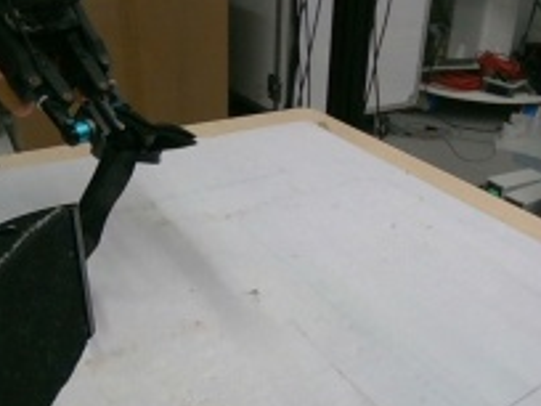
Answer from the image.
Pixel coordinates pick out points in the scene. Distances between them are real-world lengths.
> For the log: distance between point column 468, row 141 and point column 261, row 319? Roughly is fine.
2.4 metres
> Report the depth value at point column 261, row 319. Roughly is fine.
0.4 metres
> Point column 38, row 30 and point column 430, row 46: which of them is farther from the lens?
Point column 430, row 46
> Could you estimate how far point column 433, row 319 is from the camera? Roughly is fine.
0.4 metres
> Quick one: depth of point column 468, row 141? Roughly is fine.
2.6 metres
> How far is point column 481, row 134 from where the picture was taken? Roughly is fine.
2.7 metres
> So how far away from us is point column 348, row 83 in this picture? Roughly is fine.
1.5 metres
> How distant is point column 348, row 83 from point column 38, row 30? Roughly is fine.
1.2 metres
